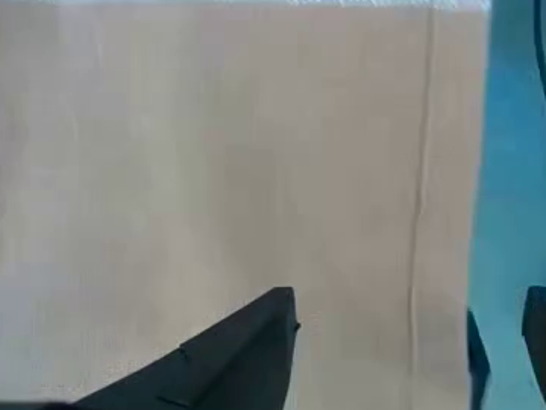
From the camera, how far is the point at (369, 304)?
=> Approximately 14.3 centimeters.
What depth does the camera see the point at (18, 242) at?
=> Approximately 17.5 centimeters.
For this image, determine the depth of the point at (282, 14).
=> Approximately 14.0 centimeters.
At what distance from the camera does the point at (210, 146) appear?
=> Approximately 15.1 centimeters.
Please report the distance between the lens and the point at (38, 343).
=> Approximately 17.9 centimeters.
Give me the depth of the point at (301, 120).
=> Approximately 14.2 centimeters.
